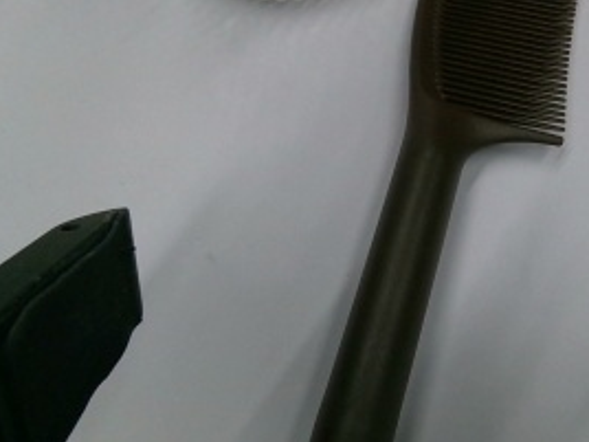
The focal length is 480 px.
What's the distance between the spot at x=253, y=38 and the spot at x=82, y=16 (mm)? A rough figure will do.
=> about 79 mm
Guess how far the spot at x=115, y=115 is from the lens. In mm, please. A rough figure will do.
=> about 178 mm
How far does the camera sit from the spot at x=82, y=16 (mm)? A rough figure will do.
=> about 205 mm
Length of the straight line joining the spot at x=497, y=53 and the spot at x=115, y=115 (mm)? A rough figure will do.
=> about 132 mm
